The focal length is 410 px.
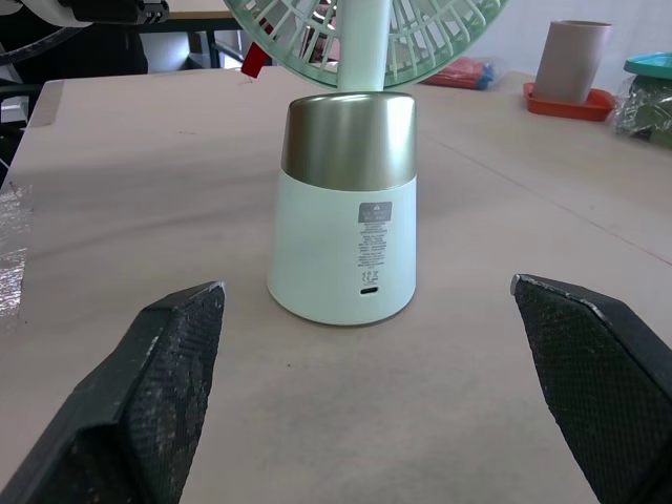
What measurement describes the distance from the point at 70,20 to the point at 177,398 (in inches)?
7.71

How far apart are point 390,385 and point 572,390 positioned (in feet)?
0.34

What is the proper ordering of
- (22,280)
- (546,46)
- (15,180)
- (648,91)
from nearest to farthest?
(22,280) → (15,180) → (648,91) → (546,46)

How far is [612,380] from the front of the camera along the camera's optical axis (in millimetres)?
66

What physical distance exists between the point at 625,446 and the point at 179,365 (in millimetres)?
74

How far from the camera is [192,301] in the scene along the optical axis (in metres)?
0.08

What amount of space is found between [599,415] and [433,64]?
17.8cm

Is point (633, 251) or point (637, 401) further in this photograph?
point (633, 251)

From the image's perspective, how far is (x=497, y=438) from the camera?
0.15 metres

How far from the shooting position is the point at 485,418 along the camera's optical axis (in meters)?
0.16

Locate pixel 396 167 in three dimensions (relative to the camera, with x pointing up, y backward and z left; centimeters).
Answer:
(3.7, -17.9, -2.5)

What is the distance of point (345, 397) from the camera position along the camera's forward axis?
16.8 cm

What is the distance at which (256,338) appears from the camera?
194 millimetres

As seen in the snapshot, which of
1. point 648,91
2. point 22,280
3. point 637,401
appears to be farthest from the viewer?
point 648,91

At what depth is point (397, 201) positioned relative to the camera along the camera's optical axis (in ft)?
0.60

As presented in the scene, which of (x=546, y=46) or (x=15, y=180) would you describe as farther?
(x=546, y=46)

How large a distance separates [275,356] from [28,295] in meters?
0.14

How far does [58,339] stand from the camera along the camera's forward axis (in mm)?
189

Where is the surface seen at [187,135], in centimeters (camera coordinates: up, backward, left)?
(12.2, -42.5, 15.7)

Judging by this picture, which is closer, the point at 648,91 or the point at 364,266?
the point at 364,266

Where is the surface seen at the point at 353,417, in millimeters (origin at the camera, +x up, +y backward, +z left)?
(-64, -160, -6)

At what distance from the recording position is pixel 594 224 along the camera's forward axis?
0.29m

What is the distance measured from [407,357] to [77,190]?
0.933ft
